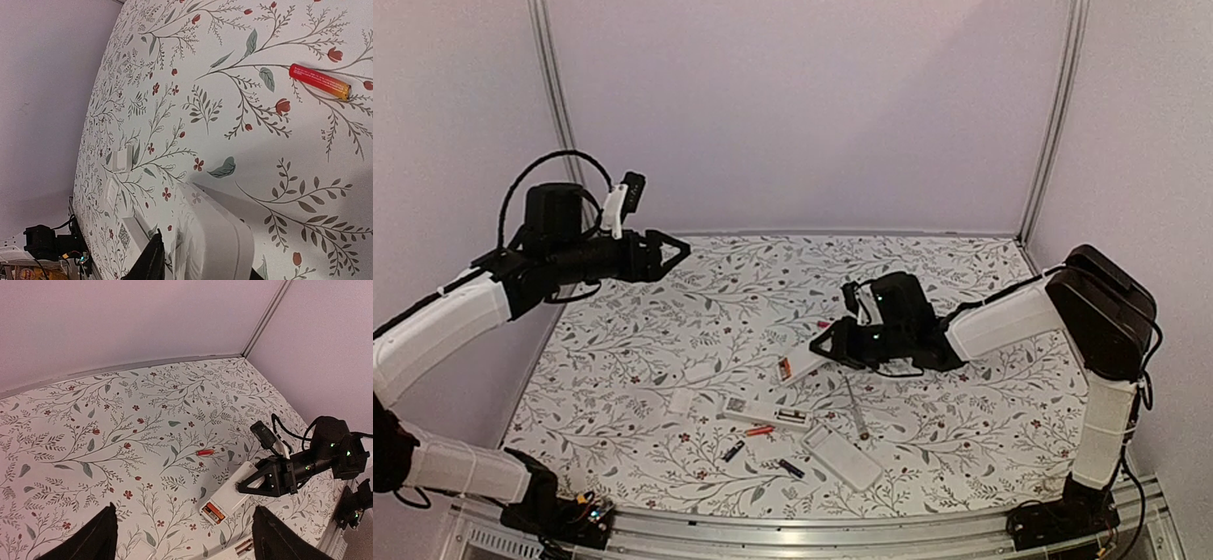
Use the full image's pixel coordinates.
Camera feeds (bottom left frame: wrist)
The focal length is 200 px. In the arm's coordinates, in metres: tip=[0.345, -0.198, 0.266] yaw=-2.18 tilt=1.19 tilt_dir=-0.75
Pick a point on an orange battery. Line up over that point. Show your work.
Orange battery: pixel (214, 512)
Where the gripper would land: (132, 544)
Offset right in the picture: about 0.147 m
Offset up in the picture: about 0.070 m
Picture right, in the arm's axes = (cos(yaw), sin(yaw)) = (cos(-2.18), sin(-2.18)) = (-0.572, -0.820)
Picture up, in the arm's axes = (-sin(yaw), cos(yaw)) = (0.820, -0.572)
Move = offset right * picture right + offset up * picture up = 0.147 * (-0.572, -0.820) + 0.070 * (0.820, -0.572) = (-0.027, -0.161) m
Target = tip + move = (0.345, -0.198) + (-0.027, -0.161) = (0.318, -0.359) m
Length of the move = sqrt((-0.027)^2 + (-0.161)^2) = 0.163 m
Already lined up (within 0.02 m)? 0.163 >= 0.02, so no
